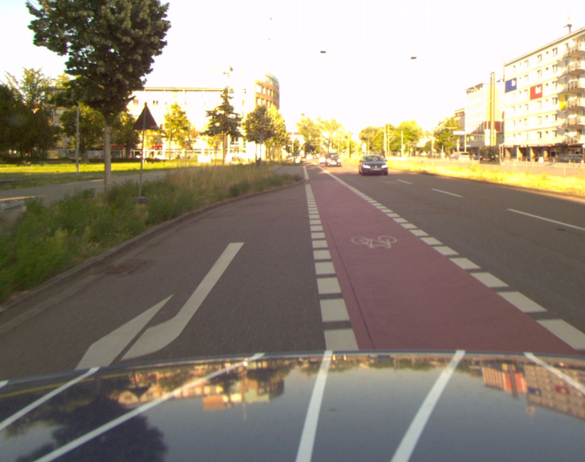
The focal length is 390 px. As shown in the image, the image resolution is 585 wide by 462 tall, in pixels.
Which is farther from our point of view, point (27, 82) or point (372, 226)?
point (27, 82)

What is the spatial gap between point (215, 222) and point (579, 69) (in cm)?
6660

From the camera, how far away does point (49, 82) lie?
58.6 metres

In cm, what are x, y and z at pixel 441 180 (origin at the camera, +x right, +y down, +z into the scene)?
(808, -271, 2016)

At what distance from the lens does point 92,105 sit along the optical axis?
9405mm

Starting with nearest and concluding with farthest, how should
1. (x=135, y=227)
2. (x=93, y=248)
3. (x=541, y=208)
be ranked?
(x=93, y=248)
(x=135, y=227)
(x=541, y=208)

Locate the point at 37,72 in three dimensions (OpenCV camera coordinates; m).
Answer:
(-38.45, -24.30, 59.72)

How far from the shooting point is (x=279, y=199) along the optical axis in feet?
46.7

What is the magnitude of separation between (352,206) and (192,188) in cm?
626

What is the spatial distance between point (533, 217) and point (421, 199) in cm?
424

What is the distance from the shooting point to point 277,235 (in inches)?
324

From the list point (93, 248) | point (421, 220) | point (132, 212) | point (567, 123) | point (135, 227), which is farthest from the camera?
point (567, 123)

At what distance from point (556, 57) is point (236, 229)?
72697mm

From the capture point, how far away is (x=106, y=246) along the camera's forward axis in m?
7.04

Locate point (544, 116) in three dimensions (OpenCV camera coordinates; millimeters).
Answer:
(44909, -19955, 62671)

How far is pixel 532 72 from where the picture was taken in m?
64.6

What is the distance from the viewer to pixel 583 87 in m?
52.2

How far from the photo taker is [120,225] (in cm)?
897

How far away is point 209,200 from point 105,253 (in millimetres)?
6593

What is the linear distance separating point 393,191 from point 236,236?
31.3ft

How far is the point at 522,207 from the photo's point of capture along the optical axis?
1047 centimetres

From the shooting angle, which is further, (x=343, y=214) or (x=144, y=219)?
(x=343, y=214)

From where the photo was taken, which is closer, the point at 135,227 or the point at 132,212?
the point at 135,227
